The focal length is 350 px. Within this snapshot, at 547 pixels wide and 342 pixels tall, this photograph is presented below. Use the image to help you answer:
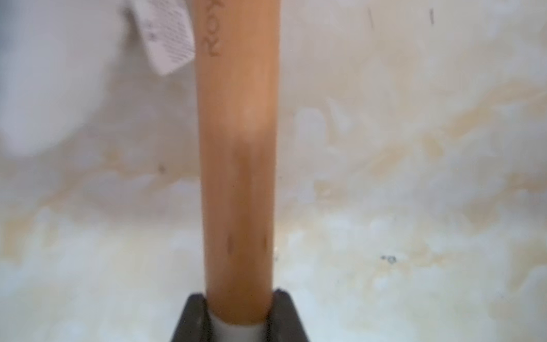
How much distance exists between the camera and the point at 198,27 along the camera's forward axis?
63 millimetres

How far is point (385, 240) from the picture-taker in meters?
0.15

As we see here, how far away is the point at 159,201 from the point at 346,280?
8.4cm

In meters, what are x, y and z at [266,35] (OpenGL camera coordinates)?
(-0.002, 0.024, -0.063)

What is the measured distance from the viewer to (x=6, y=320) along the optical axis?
5.92 inches

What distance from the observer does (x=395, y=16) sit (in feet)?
0.48

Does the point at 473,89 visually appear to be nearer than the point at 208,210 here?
No

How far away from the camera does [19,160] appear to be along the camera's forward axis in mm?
145

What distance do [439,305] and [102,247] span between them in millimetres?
141

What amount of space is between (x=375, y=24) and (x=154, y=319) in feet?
0.49

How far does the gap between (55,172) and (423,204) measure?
0.517 ft

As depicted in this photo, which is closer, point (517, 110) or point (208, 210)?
point (208, 210)

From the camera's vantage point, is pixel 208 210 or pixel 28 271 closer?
pixel 208 210

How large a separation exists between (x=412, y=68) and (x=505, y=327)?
102mm

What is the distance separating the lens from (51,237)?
14.9 centimetres

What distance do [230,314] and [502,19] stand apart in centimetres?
15.4

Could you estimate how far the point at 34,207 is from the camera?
14.7cm

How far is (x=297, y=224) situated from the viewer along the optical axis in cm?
15.2

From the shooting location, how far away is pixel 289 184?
5.95 inches

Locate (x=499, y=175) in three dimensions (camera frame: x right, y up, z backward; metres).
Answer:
(0.090, 0.000, -0.154)

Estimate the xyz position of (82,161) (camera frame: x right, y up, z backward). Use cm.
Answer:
(-8.5, 0.4, -14.7)
